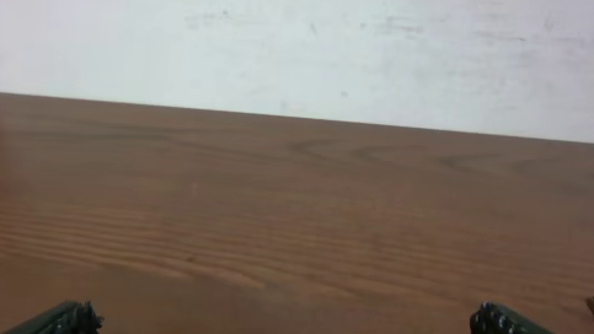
Which is nearer in depth, the point at (285, 251) or the point at (405, 65)?
=> point at (285, 251)
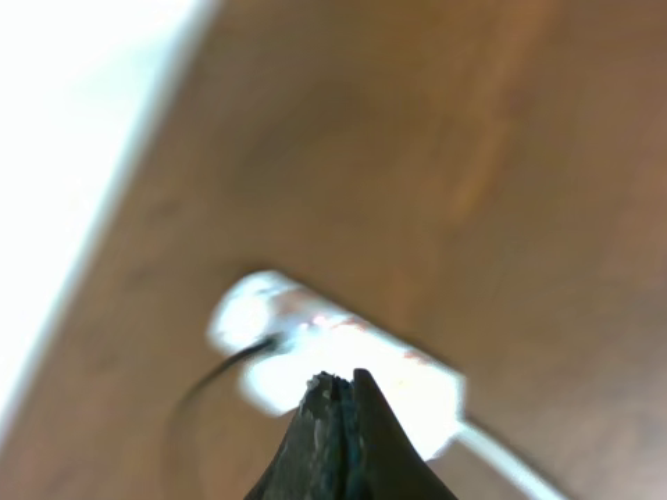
Which is nearer in depth, the point at (266, 359) or the point at (231, 293)?
=> point at (266, 359)
